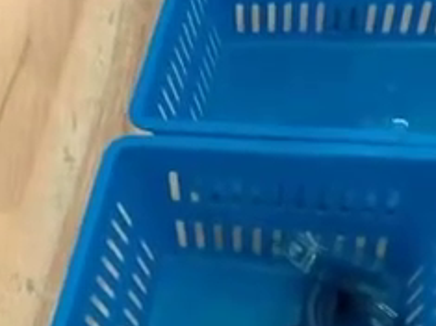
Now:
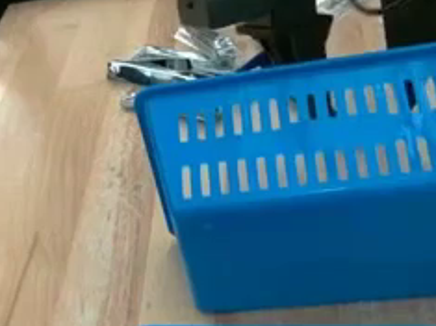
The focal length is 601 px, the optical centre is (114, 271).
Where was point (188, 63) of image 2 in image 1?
out of view
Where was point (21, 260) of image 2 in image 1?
[10, 66]
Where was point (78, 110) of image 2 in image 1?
out of view
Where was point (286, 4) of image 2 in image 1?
out of view
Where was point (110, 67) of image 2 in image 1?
out of view
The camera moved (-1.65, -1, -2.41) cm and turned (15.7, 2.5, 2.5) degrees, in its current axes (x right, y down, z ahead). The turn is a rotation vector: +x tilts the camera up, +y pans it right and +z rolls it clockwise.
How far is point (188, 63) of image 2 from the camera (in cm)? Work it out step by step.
In image 1: out of view, so can't triangulate
Depth by eye ≈ 43.4 cm
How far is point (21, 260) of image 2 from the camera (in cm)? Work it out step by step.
In image 1: (10, 66)
Lens distortion: small
Without the rotation = (10, 66) rotated by (-15.7, -2.5, -2.5) degrees = (-16, 242)
Parallax in x = -16 − 21 = -37 px
Pixels from centre = -16 − 114 = -130 px
Depth = (focal length × move right − pixels from centre × move ahead) ÷ parallax = (601 × (-1.65) − (-130) × (-2.41)) ÷ (-37) = (-991.65 − 313.3) ÷ (-37) = -1304.95 ÷ (-37) = 35.3 cm
